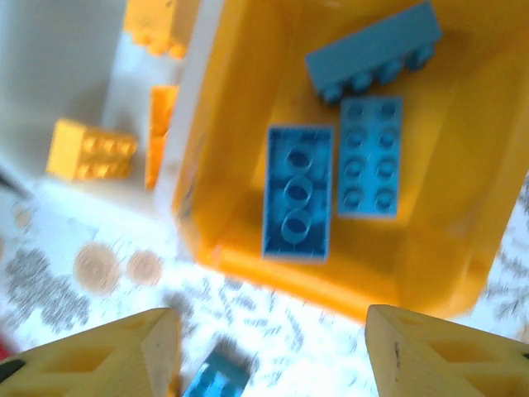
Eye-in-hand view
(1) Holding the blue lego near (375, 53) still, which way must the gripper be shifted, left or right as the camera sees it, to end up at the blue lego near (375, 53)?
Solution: right
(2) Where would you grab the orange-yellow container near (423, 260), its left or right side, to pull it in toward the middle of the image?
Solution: left
